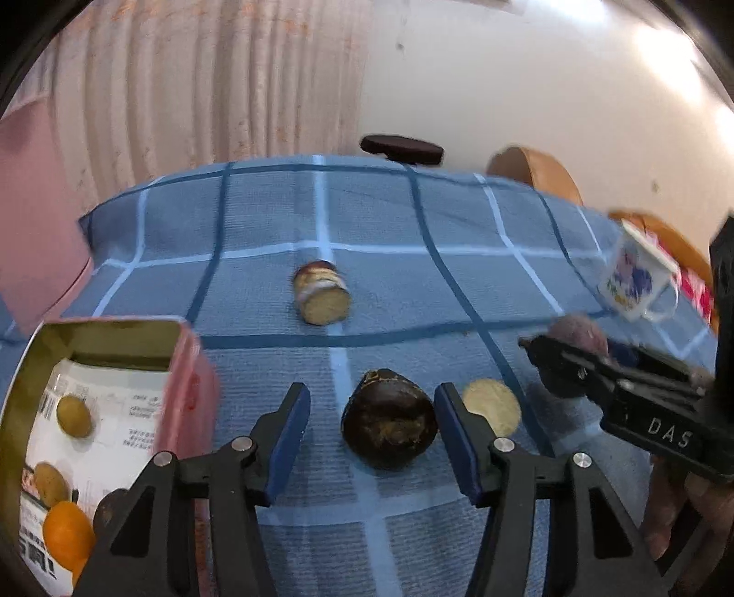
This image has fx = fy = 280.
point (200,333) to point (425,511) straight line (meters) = 0.171
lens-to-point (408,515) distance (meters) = 0.105
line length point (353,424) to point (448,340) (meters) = 0.098
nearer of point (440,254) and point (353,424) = point (353,424)
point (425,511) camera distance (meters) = 0.106
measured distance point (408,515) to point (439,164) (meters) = 2.085
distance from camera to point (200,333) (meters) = 0.166
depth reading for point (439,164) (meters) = 1.759
